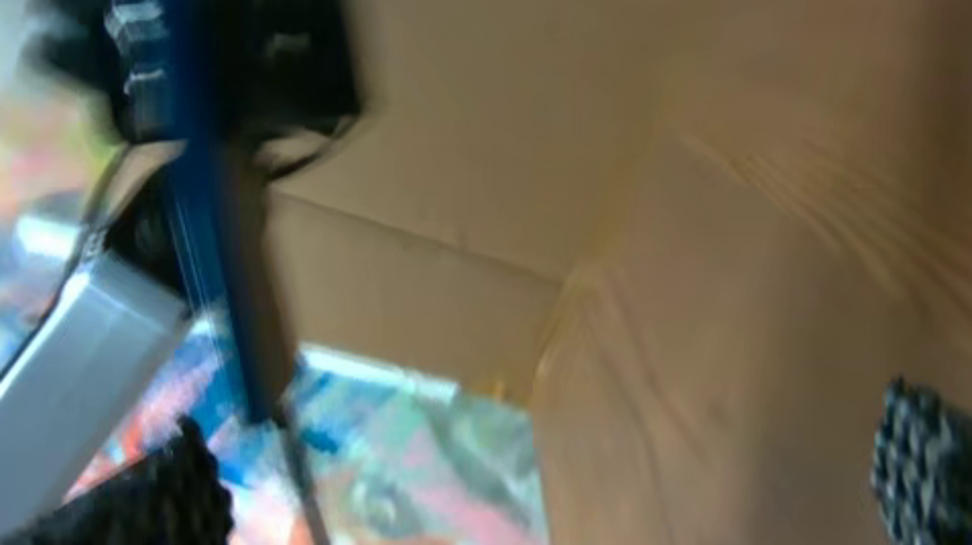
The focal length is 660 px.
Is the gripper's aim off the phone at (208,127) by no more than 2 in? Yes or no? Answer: No
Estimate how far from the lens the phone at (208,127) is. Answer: About 6.5 in.
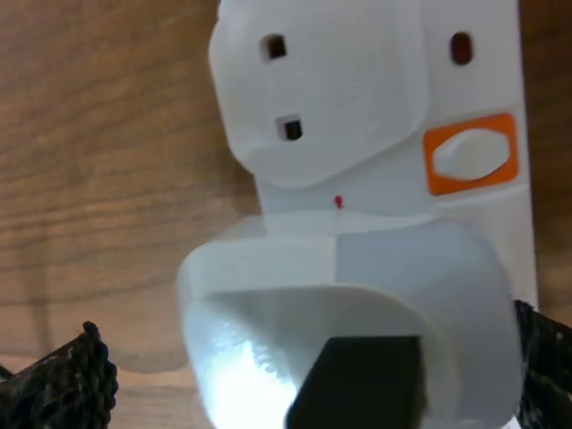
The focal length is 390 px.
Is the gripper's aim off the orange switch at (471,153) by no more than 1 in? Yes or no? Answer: No
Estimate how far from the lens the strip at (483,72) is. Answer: About 3.2 in.
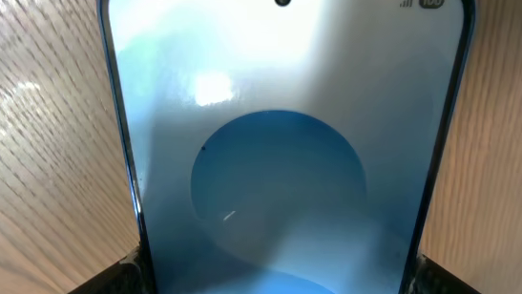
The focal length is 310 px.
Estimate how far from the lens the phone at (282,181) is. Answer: About 3.0 in.
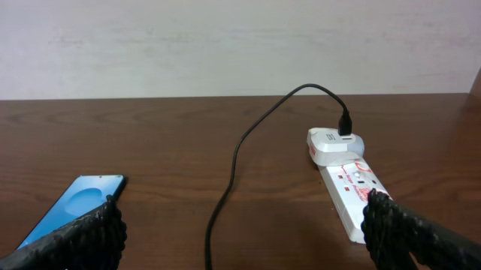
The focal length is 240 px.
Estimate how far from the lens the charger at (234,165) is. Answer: About 14.0 in.
